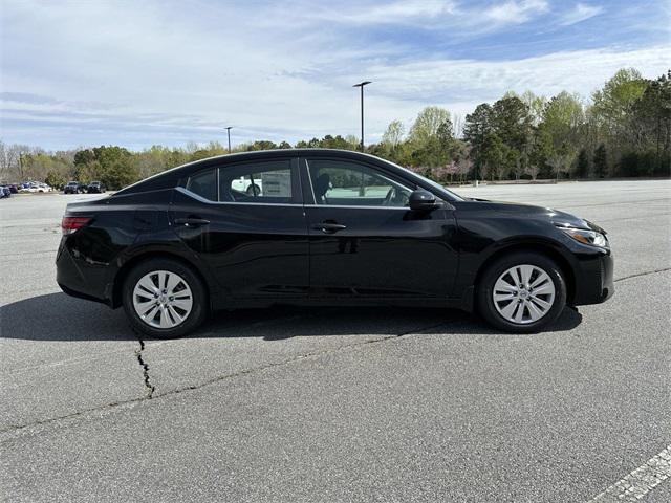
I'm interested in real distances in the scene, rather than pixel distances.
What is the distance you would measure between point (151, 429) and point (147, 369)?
3.02ft

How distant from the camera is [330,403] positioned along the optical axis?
3.09 metres

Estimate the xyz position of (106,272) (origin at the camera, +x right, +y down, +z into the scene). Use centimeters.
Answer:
(-201, 19, 429)

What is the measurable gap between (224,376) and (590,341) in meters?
3.01

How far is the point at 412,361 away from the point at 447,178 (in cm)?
6941

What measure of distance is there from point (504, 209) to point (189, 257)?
9.18ft

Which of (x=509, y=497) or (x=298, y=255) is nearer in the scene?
(x=509, y=497)

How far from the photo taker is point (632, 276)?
6.41 metres

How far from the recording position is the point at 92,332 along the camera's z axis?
4547 mm

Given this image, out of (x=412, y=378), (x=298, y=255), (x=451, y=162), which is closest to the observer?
(x=412, y=378)

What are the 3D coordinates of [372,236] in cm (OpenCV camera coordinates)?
(32, -13, 416)

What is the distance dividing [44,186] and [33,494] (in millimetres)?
85852

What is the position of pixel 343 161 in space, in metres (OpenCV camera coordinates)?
(0.07, -0.80, 4.35)

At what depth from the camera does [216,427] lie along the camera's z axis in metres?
2.86

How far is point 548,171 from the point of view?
71000mm

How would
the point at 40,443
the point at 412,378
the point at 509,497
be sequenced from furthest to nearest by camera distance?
1. the point at 412,378
2. the point at 40,443
3. the point at 509,497

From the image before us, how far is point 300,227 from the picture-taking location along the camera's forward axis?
418cm

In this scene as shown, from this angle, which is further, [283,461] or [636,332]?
[636,332]

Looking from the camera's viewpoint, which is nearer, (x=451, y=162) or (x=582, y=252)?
(x=582, y=252)

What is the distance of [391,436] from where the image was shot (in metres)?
2.72

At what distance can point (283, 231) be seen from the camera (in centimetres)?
419

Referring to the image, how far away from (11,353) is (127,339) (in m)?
0.89

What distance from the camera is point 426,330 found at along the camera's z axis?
14.5ft
